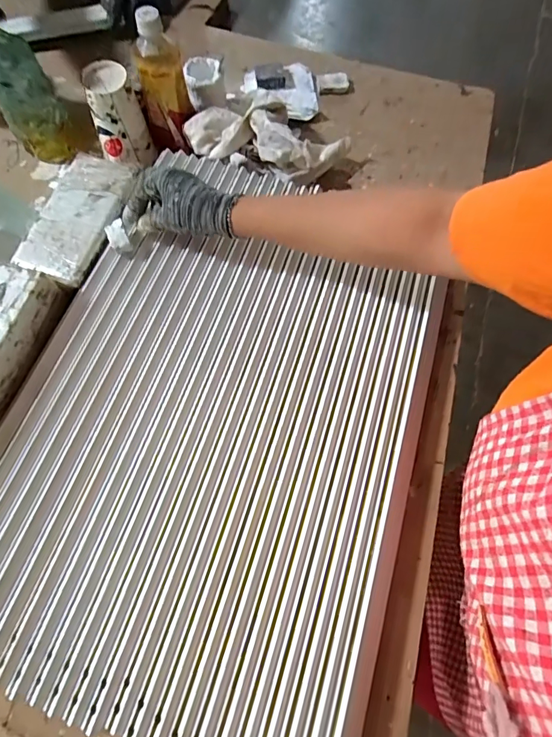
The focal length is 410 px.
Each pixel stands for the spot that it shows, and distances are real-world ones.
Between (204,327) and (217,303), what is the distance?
37mm

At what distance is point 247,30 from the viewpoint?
220.8cm

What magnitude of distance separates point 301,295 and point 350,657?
1.356 feet

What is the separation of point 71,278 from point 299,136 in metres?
0.44

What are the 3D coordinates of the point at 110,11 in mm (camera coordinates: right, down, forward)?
(-294, -634, 732)

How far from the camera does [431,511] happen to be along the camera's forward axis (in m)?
0.48

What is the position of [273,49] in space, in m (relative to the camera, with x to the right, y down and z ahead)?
(-0.004, -0.596, 0.770)

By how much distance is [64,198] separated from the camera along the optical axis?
568 millimetres

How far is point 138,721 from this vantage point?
0.36 m

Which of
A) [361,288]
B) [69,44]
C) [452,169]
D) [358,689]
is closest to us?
[358,689]

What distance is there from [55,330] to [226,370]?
0.22 meters

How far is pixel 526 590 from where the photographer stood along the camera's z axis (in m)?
0.20

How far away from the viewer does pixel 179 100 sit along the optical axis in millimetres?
599

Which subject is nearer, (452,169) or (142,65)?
(142,65)

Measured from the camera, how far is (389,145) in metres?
0.69

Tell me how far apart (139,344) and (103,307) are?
0.211ft

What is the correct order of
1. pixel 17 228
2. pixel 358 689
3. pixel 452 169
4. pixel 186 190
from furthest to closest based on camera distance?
pixel 452 169, pixel 17 228, pixel 186 190, pixel 358 689

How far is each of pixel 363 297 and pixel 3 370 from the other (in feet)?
1.41

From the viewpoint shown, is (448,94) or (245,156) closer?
(245,156)

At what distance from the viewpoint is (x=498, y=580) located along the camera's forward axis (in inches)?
8.35

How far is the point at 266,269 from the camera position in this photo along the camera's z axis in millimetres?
541

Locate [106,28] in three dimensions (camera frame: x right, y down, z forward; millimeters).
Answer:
(-307, -616, 746)
